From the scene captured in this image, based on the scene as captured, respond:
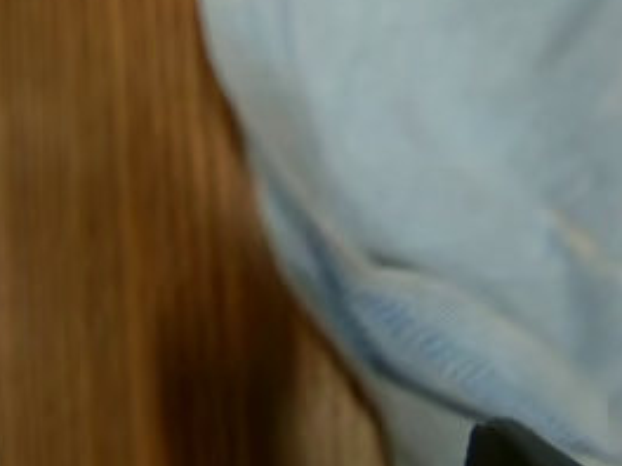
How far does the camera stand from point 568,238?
6.11 inches

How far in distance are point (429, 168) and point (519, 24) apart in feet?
0.11

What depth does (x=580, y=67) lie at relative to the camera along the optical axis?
15.6cm

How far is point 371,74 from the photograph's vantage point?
0.484ft

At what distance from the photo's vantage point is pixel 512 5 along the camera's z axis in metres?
0.15

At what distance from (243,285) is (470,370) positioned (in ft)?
0.15

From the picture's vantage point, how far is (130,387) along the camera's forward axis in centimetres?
14.2

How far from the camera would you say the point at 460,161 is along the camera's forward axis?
15.1cm

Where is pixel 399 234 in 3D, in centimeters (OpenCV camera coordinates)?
(1.6, 0.0, 14.9)

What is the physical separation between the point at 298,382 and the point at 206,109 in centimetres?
5.5

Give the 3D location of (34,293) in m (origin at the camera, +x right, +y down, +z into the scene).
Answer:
(-0.051, 0.011, 0.137)

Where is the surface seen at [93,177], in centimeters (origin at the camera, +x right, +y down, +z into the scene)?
(-4.1, -1.0, 14.0)

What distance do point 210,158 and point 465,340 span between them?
5.9cm

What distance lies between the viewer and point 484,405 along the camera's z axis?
0.15 meters

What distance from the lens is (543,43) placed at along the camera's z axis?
154 mm

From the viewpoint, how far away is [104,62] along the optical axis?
0.458 feet

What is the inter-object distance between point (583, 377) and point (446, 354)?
0.03 m
